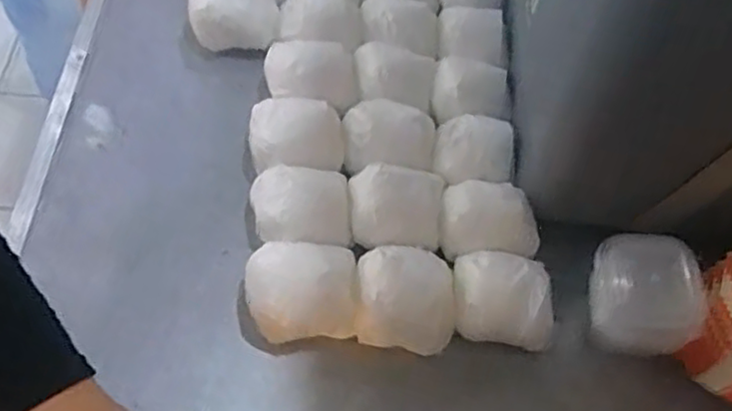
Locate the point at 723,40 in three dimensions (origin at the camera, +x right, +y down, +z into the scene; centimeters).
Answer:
(22.7, -10.5, 40.3)

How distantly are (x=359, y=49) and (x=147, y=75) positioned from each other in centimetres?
20.2

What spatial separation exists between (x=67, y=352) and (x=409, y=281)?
233mm

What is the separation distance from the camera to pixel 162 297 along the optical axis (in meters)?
0.554

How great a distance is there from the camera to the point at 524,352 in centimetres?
54.7

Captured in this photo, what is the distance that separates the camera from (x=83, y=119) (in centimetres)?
62.4

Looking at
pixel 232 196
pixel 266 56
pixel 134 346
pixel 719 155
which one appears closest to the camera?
pixel 719 155

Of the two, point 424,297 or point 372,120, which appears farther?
point 372,120

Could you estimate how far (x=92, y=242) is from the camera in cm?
57.8

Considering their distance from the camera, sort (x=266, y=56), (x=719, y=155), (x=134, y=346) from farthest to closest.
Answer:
(x=266, y=56), (x=134, y=346), (x=719, y=155)

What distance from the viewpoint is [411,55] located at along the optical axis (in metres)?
0.665

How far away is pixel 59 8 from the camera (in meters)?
1.433

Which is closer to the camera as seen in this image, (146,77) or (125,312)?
(125,312)

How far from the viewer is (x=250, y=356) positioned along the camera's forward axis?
0.535m

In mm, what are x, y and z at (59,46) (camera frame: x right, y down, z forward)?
(-632, -332, 1481)

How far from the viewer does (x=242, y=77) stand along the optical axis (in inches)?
26.35

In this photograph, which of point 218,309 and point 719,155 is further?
point 218,309

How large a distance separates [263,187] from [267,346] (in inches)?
5.18

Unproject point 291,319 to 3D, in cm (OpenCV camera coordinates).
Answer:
(-5.5, 8.6, 51.4)

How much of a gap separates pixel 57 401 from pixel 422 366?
0.262 m

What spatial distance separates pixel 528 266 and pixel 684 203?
0.143 m

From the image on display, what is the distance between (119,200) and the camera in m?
0.598

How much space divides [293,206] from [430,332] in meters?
0.149
